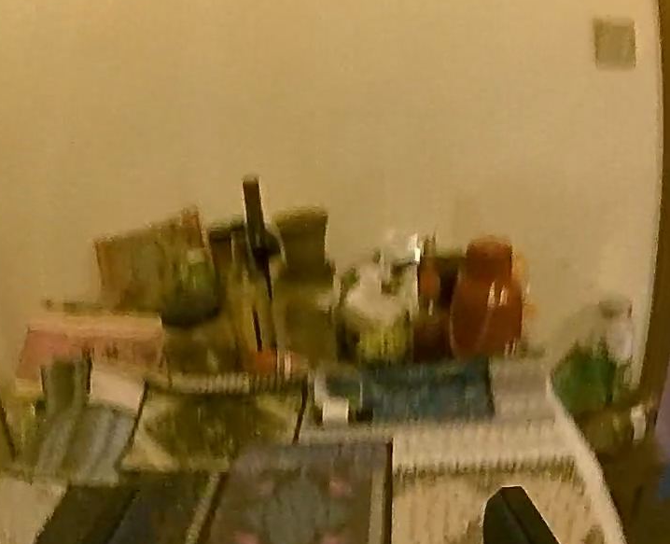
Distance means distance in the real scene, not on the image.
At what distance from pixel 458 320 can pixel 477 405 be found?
117 mm

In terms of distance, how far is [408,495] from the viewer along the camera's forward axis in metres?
0.575

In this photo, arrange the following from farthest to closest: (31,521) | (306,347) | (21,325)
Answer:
(21,325) → (306,347) → (31,521)

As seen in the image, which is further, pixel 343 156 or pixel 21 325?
pixel 21 325

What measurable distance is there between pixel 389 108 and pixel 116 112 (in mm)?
498

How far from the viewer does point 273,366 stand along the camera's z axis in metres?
0.779

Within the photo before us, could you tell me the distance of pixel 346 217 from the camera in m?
1.046

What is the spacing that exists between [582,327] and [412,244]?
0.395m

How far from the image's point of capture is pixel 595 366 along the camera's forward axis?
0.951m

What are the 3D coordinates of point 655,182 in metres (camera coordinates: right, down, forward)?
(0.613, -0.190, 0.976)

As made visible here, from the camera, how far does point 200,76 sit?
0.967m

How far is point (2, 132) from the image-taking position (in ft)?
3.313

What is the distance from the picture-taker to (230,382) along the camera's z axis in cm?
76.8

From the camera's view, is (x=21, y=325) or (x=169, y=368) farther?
(x=21, y=325)

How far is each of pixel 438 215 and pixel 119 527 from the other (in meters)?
0.981

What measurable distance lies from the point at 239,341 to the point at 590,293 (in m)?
0.684

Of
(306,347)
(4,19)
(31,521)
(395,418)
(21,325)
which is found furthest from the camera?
(21,325)

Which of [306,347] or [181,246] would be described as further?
[181,246]

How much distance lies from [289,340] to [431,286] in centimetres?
21.7

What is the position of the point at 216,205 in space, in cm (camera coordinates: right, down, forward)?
(-21.9, -12.6, 105.0)

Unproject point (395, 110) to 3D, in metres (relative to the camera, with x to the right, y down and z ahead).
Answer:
(0.105, -0.284, 0.975)

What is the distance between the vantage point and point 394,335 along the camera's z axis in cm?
83.7

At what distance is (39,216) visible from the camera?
1070 mm
